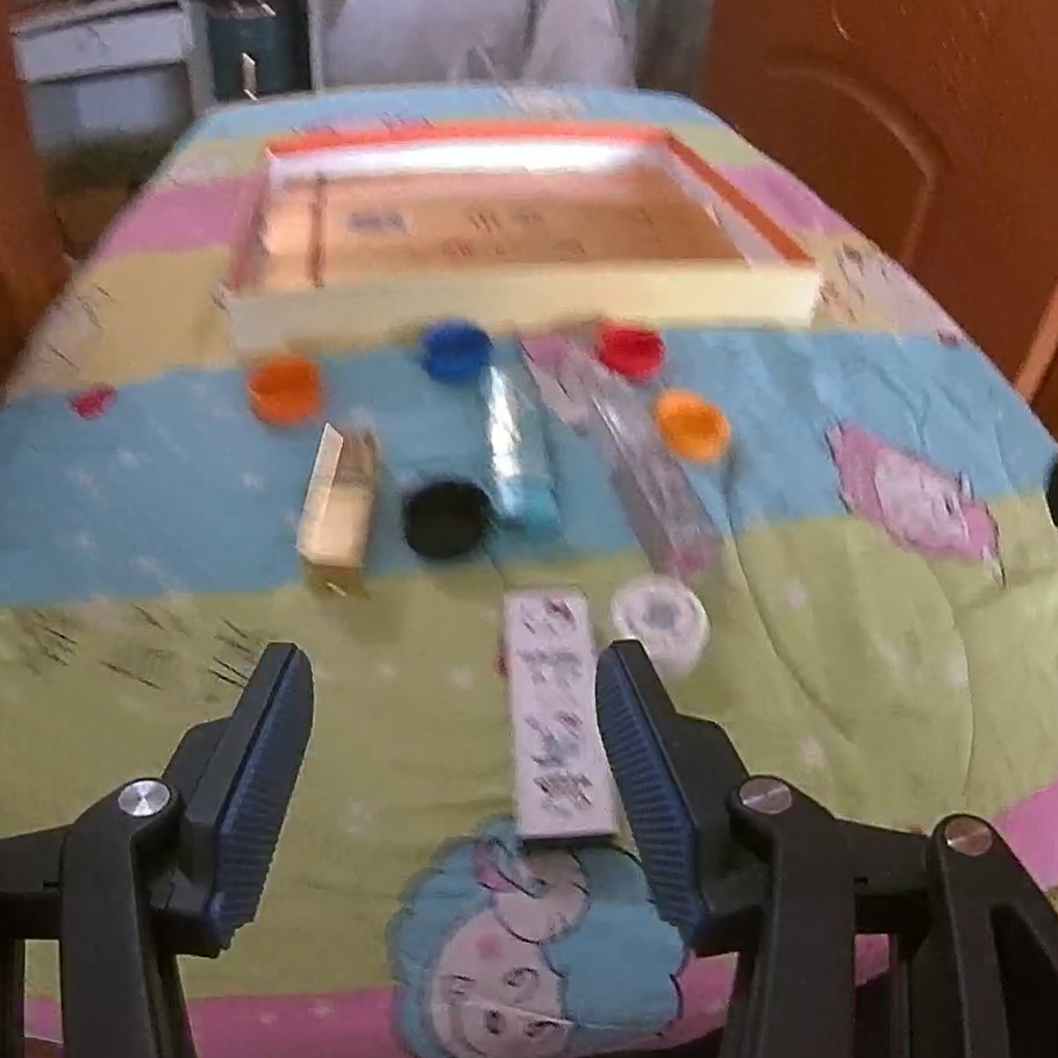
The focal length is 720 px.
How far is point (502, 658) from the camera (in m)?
0.20
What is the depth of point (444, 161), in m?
0.47
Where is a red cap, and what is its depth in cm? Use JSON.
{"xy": [630, 349], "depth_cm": 30.6}
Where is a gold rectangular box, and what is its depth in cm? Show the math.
Position in the image: (337, 509)
Opposite edges: (305, 496), (375, 509)
Size in pixels = sqrt((375 - 305)^2 + (509 - 496)^2) = 71 px
Actual size ≈ 2.3 cm
Distance = focal length * actual size / size in pixels = 720 * 2.3 / 71 = 23.3 cm
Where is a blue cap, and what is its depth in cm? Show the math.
Position in the image: (454, 349)
Opposite edges: (420, 353), (492, 353)
Size in pixels = 492 - 420 = 72 px
Actual size ≈ 3.1 cm
Distance = focal length * actual size / size in pixels = 720 * 3.1 / 72 = 31.0 cm
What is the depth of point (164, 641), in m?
0.20
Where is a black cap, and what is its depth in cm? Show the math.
Position in the image: (448, 520)
Opposite edges: (402, 528), (492, 514)
Size in pixels = sqrt((492 - 402)^2 + (528 - 514)^2) = 91 px
Actual size ≈ 2.9 cm
Distance = focal length * actual size / size in pixels = 720 * 2.9 / 91 = 22.9 cm
